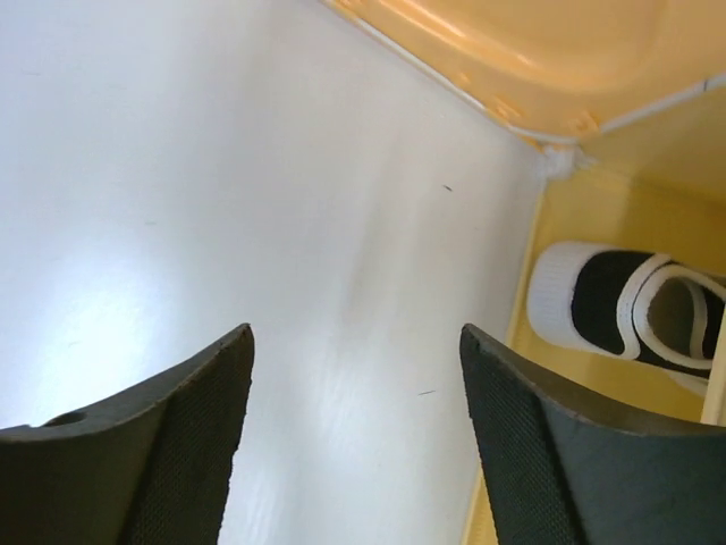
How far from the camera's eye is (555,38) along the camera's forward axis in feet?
0.760

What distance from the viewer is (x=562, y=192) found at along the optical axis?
12.77 inches

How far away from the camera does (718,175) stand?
0.971ft

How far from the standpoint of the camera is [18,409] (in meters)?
0.263

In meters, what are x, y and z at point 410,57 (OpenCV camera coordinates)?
(0.034, -0.148, 0.301)

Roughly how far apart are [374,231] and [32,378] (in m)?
0.230

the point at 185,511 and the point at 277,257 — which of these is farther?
the point at 277,257

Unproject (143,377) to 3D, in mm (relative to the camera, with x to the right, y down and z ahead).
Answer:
(-136, 65, 276)

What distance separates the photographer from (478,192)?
12.46 inches

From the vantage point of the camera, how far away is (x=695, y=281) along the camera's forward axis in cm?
26.0

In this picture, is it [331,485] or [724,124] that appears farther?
[331,485]

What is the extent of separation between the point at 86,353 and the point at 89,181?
106 mm

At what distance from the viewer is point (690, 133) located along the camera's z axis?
0.237 meters

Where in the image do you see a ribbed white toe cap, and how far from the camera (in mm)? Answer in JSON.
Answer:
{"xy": [553, 293], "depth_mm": 289}

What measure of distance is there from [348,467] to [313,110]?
241 mm

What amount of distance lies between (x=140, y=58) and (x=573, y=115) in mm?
267

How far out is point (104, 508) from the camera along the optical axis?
6.4 centimetres

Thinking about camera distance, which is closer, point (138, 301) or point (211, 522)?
point (211, 522)
